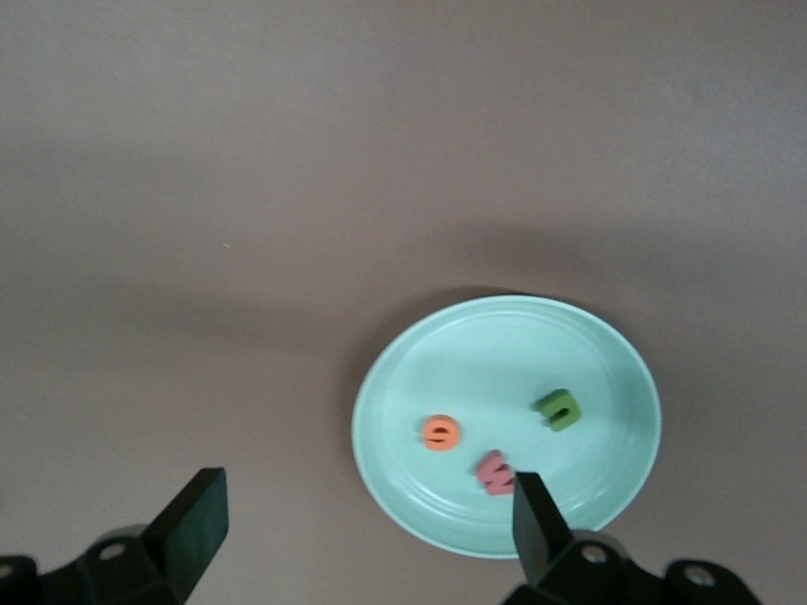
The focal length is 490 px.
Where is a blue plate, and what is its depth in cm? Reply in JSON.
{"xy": [477, 362], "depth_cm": 32.5}
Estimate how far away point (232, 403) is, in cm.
34.9
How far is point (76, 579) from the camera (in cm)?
10.0
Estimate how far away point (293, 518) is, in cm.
37.9
